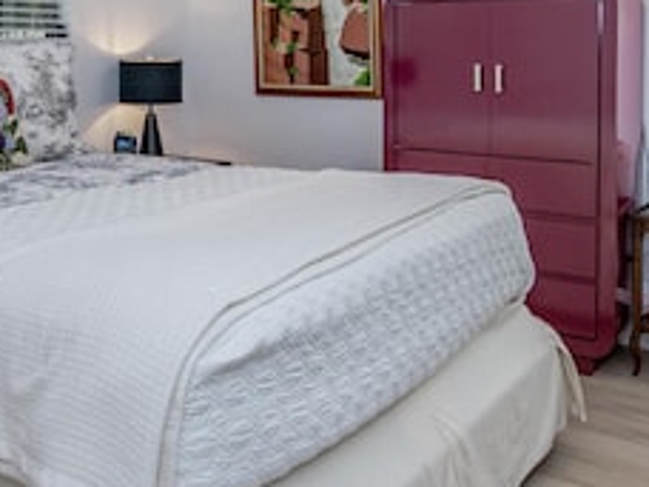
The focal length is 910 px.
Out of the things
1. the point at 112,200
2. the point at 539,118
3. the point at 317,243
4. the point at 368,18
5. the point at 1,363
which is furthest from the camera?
the point at 368,18

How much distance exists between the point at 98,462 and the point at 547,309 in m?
2.58

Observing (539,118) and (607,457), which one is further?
(539,118)

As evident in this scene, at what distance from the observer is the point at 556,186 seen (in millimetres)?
3629

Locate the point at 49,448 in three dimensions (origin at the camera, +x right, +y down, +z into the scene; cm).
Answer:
(-47, 35, 154)

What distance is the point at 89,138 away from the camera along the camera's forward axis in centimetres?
451

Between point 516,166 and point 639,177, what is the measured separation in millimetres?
609

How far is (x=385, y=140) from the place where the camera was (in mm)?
3972

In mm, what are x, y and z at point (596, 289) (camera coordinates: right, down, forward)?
(1001, 158, 3623)

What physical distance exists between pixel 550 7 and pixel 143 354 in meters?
2.59

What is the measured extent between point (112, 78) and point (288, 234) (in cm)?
289

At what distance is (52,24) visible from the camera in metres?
4.25

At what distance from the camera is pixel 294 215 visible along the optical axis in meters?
2.27

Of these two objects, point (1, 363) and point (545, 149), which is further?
point (545, 149)

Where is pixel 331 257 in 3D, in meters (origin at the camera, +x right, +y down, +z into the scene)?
(0.01, 0.03, 1.91)

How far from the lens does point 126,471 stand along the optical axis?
4.72 feet

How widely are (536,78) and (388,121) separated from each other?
0.65m

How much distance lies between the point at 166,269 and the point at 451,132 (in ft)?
7.64

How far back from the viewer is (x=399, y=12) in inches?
151

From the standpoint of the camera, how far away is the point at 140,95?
4.36 metres

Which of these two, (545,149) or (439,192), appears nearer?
(439,192)

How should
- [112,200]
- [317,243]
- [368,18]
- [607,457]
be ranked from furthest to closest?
[368,18], [607,457], [112,200], [317,243]

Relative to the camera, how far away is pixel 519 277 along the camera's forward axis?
2831 millimetres
